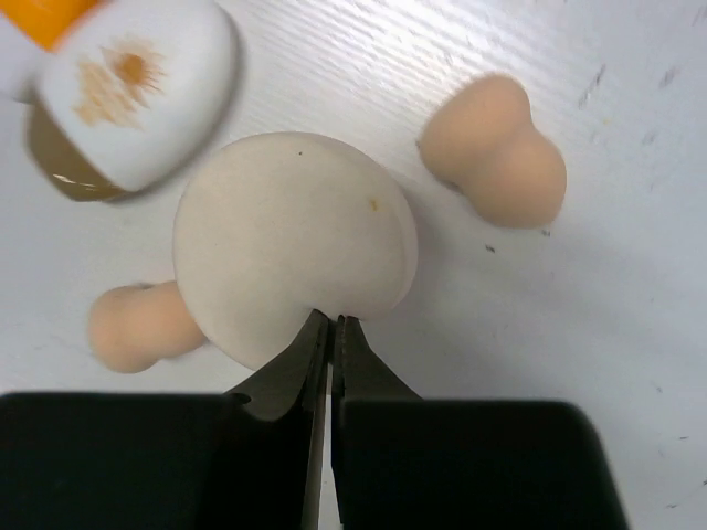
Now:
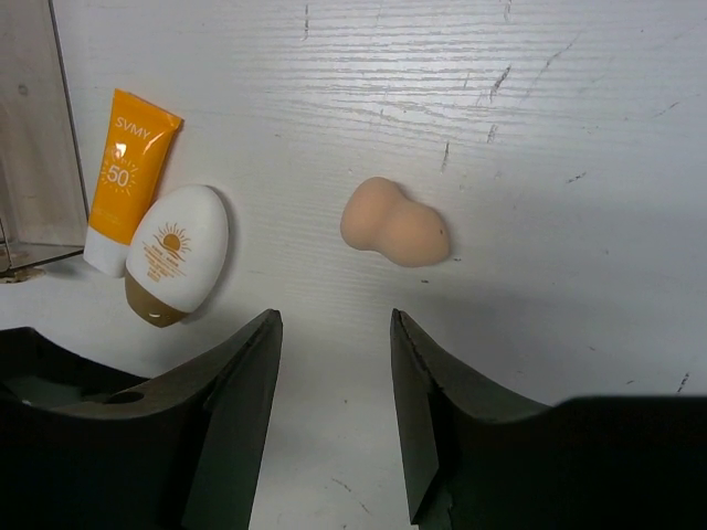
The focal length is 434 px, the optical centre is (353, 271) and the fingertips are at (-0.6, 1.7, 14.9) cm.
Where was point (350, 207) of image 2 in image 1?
[457, 105]
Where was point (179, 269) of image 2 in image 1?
[133, 118]
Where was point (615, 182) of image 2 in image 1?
out of view
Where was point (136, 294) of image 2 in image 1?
[44, 137]
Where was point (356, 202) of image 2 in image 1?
[470, 100]
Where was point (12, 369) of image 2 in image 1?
out of view
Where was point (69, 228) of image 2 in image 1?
out of view
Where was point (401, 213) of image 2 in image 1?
[532, 138]
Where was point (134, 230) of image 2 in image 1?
[65, 27]
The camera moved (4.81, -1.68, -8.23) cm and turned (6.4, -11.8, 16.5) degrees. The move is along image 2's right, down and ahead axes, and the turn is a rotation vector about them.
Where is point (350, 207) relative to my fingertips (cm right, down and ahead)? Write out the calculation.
Match in image 1: (457, 105)
Lens distortion: small
With the camera's turn undone = (457, 105) rotated by (-6.4, 11.8, -16.5) degrees = (503, 114)
Parallax in x = 503 − 350 = 153 px
Pixels from centre = 503 − 353 = 150 px
Depth = (focal length × move right − pixels from centre × move ahead) / parallax = (434 × 4.81 − 150 × (-8.23)) / 153 = (2087.54 − (-1234.5)) / 153 = 3322.04 / 153 = 21.7 cm
Right of the camera = (x − centre x) × depth / focal length = (350 − 353) × 21.7 / 434 = -0.1 cm
Down from the camera = (y − centre y) × depth / focal length = (207 − 271) × 21.7 / 434 = -3.2 cm
Offset = (right, down, depth) − fingertips = (-0.1, -3.2, 21.7) − (-0.6, 1.7, 14.9) = (0.5, -4.9, 6.8) cm
Between the fingers? no
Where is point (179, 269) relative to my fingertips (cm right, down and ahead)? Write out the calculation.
Match in image 1: (133, 118)
Lens distortion: small
With the camera's turn undone = (133, 118) rotated by (-6.4, 11.8, -16.5) degrees = (215, 229)
Parallax in y = 229 − 269 = -40 px
Pixels from centre = 229 − 271 = -42 px
Depth = (focal length × move down − pixels from centre × move ahead) / parallax = (434 × (-1.68) − (-42) × (-8.23)) / (-40) = (-729.12 − 345.66) / (-40) = -1074.78 / (-40) = 26.9 cm
Right of the camera = (x − centre x) × depth / focal length = (179 − 353) × 26.9 / 434 = -10.8 cm
Down from the camera = (y − centre y) × depth / focal length = (269 − 271) × 26.9 / 434 = -0.1 cm
Offset = (right, down, depth) − fingertips = (-10.8, -0.1, 26.9) − (-0.6, 1.7, 14.9) = (-10.2, -1.8, 12.0) cm
Between the fingers? no
